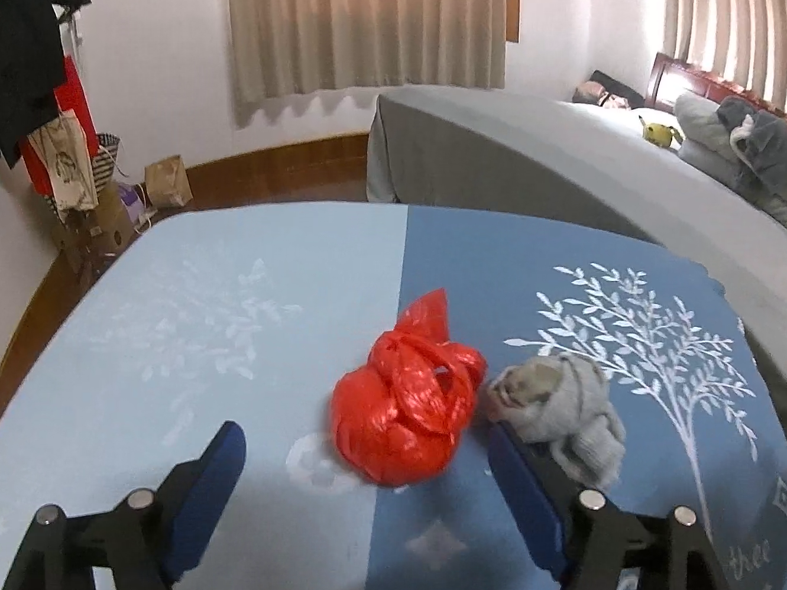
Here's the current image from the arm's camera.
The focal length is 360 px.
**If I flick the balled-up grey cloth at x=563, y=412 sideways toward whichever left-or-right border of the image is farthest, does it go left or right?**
left

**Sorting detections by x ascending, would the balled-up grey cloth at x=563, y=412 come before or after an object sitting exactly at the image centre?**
after

